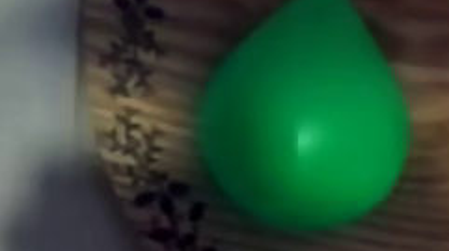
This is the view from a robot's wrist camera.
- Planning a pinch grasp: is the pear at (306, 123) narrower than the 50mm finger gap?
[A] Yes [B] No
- [B] No
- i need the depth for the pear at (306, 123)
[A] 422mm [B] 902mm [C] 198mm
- [C] 198mm
